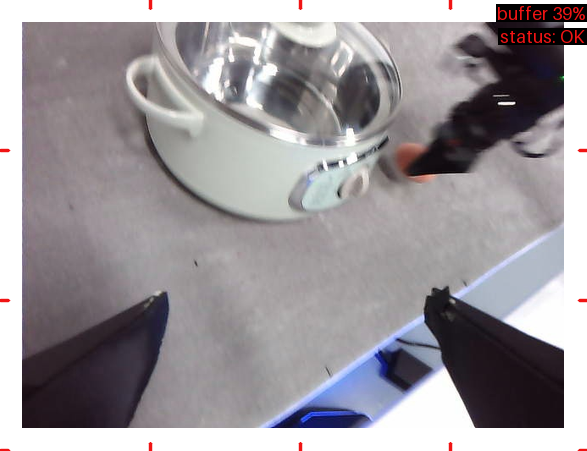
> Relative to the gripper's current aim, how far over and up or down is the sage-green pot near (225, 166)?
left: 6.4 cm, up: 0.4 cm
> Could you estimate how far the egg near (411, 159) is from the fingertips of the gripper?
~39.9 cm
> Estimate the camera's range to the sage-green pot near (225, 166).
~33.1 cm
